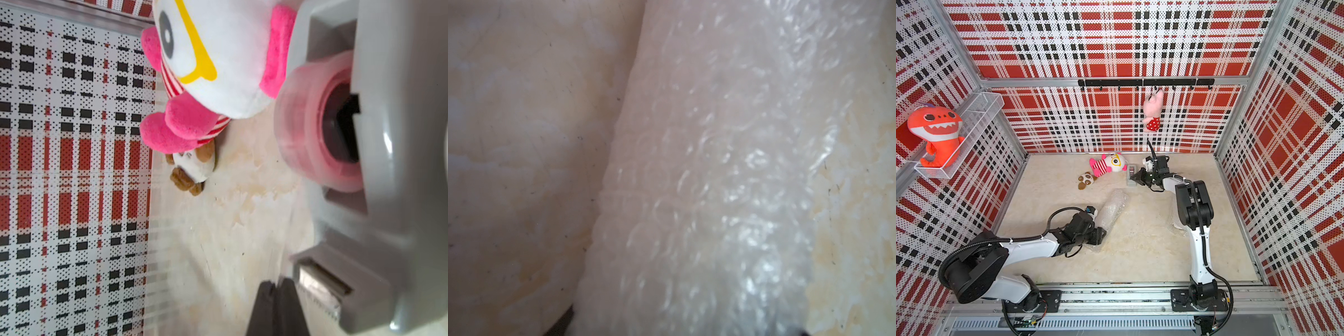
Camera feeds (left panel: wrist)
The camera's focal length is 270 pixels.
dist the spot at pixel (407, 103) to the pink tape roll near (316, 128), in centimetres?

2.5 cm

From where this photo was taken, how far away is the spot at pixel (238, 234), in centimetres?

25.4 cm

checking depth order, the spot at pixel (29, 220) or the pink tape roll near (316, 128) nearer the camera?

the pink tape roll near (316, 128)

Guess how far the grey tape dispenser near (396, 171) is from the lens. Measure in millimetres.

69 mm

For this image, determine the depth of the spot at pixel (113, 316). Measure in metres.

0.780 m

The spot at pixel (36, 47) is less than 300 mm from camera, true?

no

